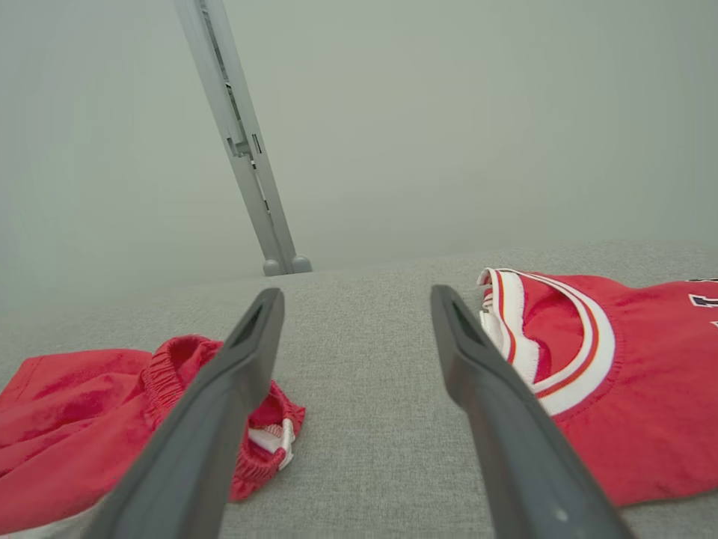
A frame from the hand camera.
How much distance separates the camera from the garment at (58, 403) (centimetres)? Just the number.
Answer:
26.0
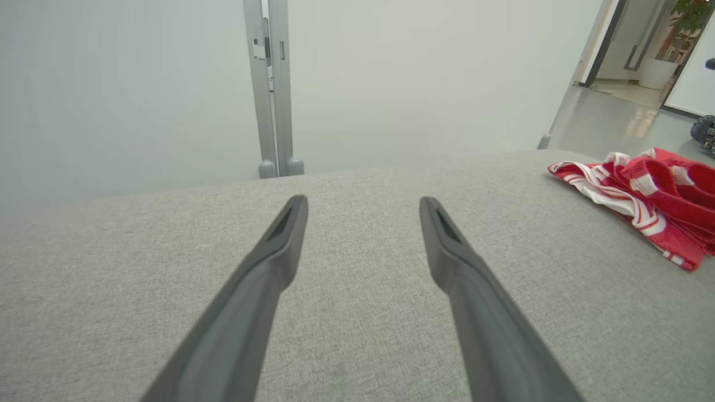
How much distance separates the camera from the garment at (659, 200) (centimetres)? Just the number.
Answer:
30.8
